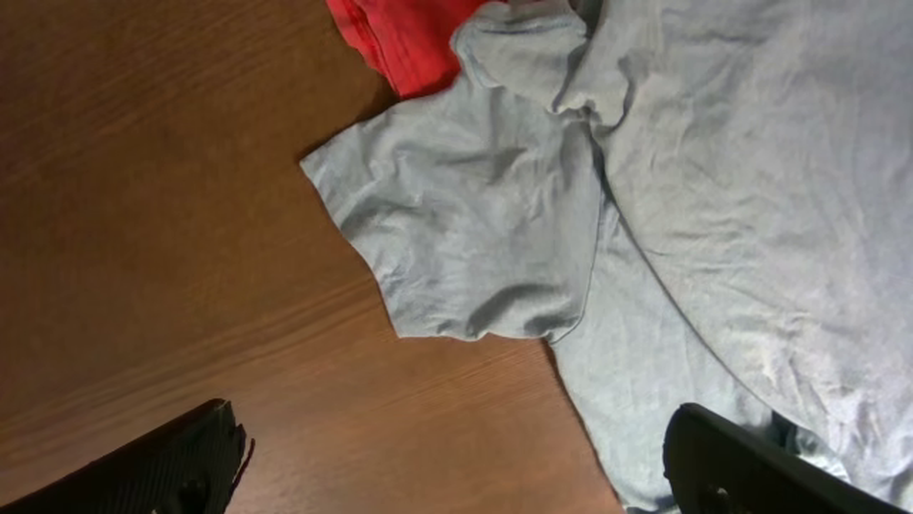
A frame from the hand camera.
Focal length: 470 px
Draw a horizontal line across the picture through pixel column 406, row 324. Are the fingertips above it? No.
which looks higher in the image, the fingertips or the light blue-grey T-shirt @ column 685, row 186 In the image, the light blue-grey T-shirt @ column 685, row 186 appears higher than the fingertips.
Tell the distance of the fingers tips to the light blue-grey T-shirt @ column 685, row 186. Looks like 254 mm.
